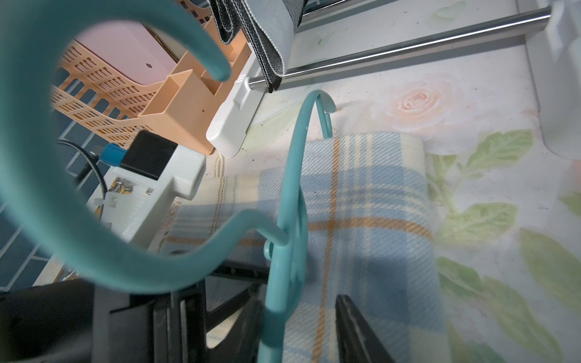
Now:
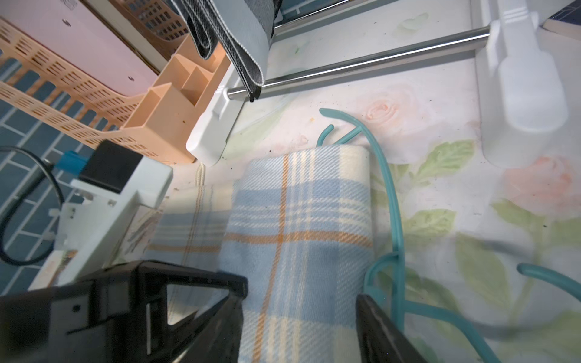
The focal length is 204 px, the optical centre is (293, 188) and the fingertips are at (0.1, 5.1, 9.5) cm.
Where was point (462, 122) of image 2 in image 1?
[516, 111]
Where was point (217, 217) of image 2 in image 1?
[243, 208]
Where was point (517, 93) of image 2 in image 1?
out of view
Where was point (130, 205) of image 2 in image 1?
[167, 192]
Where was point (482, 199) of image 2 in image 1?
[547, 193]
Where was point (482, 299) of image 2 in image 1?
[559, 302]
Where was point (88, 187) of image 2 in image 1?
[129, 174]
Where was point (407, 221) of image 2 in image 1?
[459, 215]
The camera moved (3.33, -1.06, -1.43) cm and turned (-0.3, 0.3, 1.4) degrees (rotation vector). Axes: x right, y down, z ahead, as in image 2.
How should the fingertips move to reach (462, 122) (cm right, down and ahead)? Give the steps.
Same point in image 1: (516, 111)
Lens distortion: small
With the camera's turn undone = (516, 111) rotated by (0.3, -0.3, -1.4) degrees = (512, 105)
Disparity in x = 512 - 462 = 50 px
Pixels from centre = 512 - 293 = 219 px
Depth = (focal length * move right - pixels from centre * move ahead) / disparity = (204 * 3.33 - 219 * (-1.43)) / 50 = (679.32 - (-313.17)) / 50 = 992.49 / 50 = 19.8 cm
Right of the camera ~ 16.5 cm
Down from the camera ~ -6.0 cm
Offset = (right, down, depth) - fingertips = (16.5, -6.0, 19.8) - (0.1, 5.1, 9.5) = (16.4, -11.1, 10.3) cm
Would closing now pinch that exact spot? no
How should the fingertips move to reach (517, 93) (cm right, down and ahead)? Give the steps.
Same point in image 1: out of view, so can't triangulate
Depth ~ 15.1 cm
Right of the camera ~ 16.6 cm
Down from the camera ~ -6.6 cm
Offset = (right, down, depth) - fingertips = (16.6, -6.6, 15.1) - (0.1, 5.1, 9.5) = (16.5, -11.7, 5.6) cm
Would closing now pinch that exact spot? no
